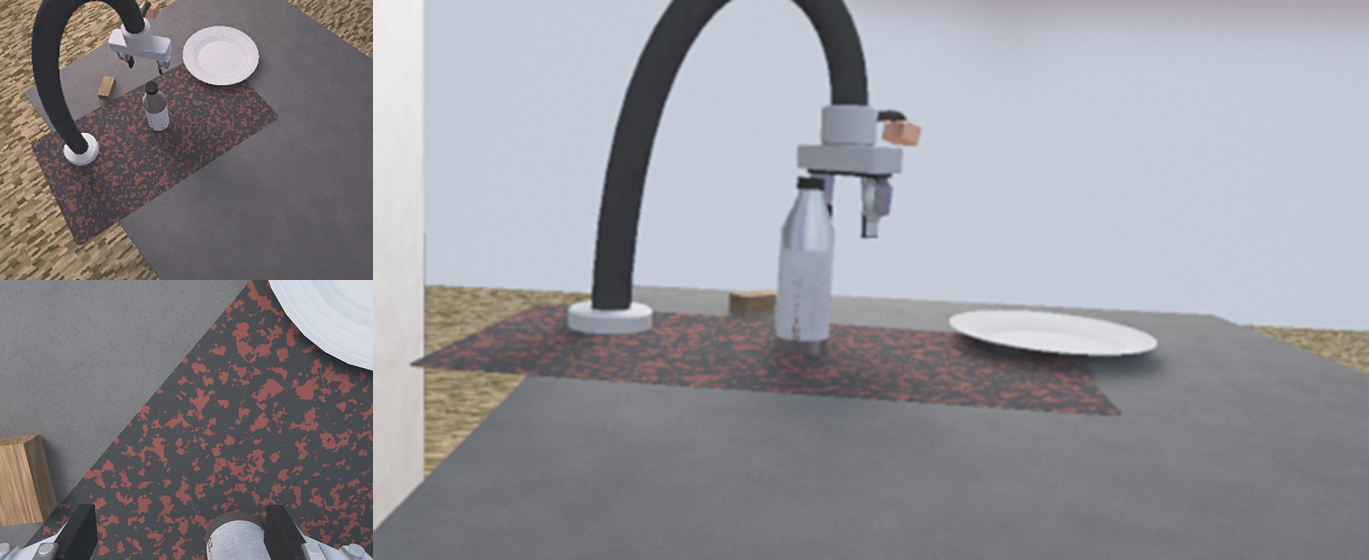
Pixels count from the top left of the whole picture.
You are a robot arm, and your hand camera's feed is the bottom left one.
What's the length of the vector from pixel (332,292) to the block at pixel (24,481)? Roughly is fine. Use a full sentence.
The 3D distance between pixel (332,292) and the block at pixel (24,481) comes to 282 millimetres.

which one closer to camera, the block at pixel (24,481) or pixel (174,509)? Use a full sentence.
Of the two, the block at pixel (24,481) and pixel (174,509), the one nearest the camera is the block at pixel (24,481).

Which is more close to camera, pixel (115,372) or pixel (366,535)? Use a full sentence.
From the camera's viewpoint, the closer of pixel (115,372) and pixel (366,535) is pixel (115,372).

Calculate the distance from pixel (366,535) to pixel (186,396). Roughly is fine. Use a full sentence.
The segment joining pixel (366,535) and pixel (186,396) has a length of 226 millimetres.

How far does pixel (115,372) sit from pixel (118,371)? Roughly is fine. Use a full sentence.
The actual distance between pixel (118,371) and pixel (115,372) is close to 3 millimetres.

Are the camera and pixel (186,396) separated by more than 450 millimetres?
No.

